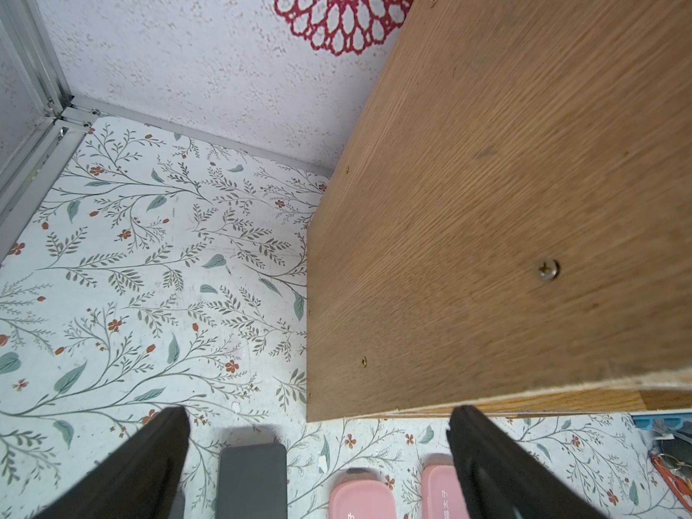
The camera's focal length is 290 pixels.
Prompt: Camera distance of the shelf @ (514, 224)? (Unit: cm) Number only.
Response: 12.2

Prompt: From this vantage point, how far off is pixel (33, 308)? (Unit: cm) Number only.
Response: 28.7

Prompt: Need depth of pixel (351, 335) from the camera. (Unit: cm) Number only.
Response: 25.8

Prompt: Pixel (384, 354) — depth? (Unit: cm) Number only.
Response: 20.4

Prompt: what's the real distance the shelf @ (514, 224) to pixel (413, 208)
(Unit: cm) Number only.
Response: 7.7

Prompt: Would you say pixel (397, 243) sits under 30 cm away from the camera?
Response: Yep

